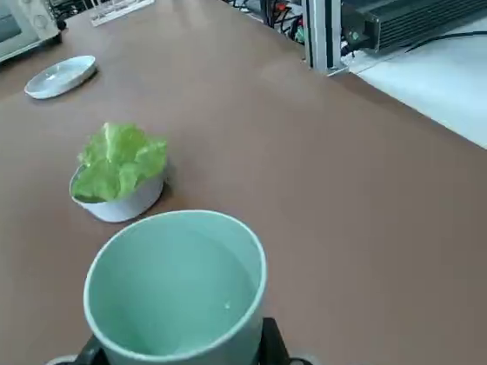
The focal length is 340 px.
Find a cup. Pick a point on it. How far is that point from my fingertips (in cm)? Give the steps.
Where the fingertips would meet: pixel (191, 327), depth: about 15.6 cm
Cup: pixel (172, 295), depth: about 16.4 cm
Ahead = object depth - fingertip depth = 16.4 - 15.6 = 0.8 cm
Right of the fingertips: about -1.0 cm
Down from the fingertips: about -1.3 cm
Distance = sqrt(ahead^2 + right^2 + down^2) = sqrt(0.8^2 + (-1.0)^2 + (-1.3)^2) = 1.8 cm
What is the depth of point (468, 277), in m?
0.259
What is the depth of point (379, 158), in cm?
37.0
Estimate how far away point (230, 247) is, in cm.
14.2
